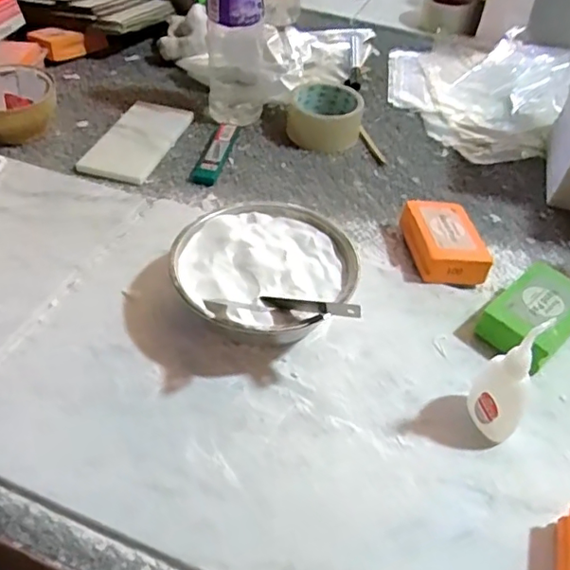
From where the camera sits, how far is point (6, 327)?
0.457 metres

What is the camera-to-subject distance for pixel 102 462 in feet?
1.263

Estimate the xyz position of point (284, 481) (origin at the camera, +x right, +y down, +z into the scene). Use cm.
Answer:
(0.0, 13.1, 38.4)

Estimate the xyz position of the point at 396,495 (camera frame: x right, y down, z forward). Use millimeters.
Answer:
(74, 139, 381)

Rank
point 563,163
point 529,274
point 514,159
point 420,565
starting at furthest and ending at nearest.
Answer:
point 514,159
point 563,163
point 529,274
point 420,565

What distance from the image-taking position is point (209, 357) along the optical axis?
1.472 ft

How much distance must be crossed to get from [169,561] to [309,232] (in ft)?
0.897

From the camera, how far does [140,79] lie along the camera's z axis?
777mm

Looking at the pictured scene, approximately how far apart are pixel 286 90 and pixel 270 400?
17.08 inches

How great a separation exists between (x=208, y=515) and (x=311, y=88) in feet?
1.717

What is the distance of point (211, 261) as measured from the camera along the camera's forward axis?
458 mm

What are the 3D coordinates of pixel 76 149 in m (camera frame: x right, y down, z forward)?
(-0.240, -0.156, 0.664)

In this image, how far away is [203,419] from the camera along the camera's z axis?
0.410 metres

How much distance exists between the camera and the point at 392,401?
432 millimetres

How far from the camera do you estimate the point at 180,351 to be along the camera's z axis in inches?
17.85

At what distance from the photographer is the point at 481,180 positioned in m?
0.667

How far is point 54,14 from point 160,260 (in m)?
0.479

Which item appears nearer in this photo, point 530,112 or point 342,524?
point 342,524

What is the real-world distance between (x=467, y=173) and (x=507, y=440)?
358mm

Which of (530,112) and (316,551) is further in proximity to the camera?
(530,112)

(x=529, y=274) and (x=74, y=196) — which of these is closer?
(x=529, y=274)

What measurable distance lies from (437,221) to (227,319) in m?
0.249

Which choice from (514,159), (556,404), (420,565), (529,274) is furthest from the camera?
(514,159)
